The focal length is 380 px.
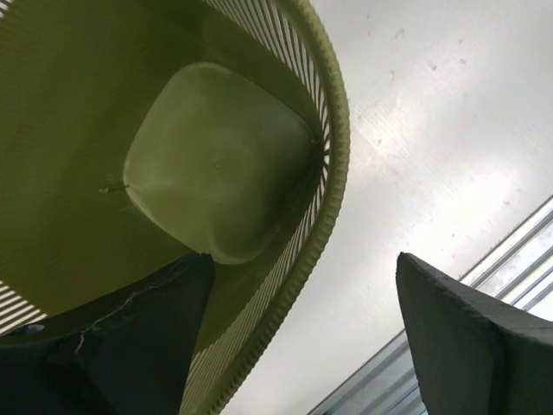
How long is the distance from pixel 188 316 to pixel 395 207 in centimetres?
33.0

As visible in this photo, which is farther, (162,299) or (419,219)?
(419,219)

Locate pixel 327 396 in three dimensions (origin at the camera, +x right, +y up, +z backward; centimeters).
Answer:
(6.4, -23.7, -45.5)

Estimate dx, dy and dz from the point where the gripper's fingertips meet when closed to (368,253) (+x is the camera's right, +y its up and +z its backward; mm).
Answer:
(96, -29, -274)

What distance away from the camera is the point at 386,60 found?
0.39 metres

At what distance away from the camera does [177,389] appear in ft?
0.38

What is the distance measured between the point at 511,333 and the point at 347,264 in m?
0.36

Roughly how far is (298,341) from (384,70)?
0.33m

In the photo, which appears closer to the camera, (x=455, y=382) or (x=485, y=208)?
(x=455, y=382)

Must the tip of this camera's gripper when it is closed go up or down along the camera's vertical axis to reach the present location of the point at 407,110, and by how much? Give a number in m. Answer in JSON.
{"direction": "up", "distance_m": 0.129}

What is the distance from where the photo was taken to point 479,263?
403 millimetres

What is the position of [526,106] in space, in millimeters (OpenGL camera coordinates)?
(263, 106, -375)

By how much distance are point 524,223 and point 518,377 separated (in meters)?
0.41

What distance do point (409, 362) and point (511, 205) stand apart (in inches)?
8.58

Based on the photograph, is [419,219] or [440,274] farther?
[419,219]

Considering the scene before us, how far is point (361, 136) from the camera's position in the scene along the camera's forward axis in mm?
406

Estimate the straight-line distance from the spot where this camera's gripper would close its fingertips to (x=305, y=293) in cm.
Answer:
30.4

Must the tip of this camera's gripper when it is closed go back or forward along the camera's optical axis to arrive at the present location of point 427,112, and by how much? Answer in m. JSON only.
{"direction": "forward", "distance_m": 0.244}

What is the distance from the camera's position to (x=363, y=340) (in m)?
0.44

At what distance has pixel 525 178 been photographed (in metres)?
0.38

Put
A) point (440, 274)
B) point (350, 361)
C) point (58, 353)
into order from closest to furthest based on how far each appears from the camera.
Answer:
point (58, 353)
point (440, 274)
point (350, 361)

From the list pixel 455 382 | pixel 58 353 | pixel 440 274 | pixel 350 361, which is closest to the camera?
pixel 58 353

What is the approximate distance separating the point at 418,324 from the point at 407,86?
33.6 cm

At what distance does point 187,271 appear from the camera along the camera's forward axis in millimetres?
123

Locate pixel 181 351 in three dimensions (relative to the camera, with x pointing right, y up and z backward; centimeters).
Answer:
(-3.0, -4.6, -11.9)

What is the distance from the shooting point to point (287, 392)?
464 mm

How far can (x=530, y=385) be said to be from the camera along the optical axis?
0.06m
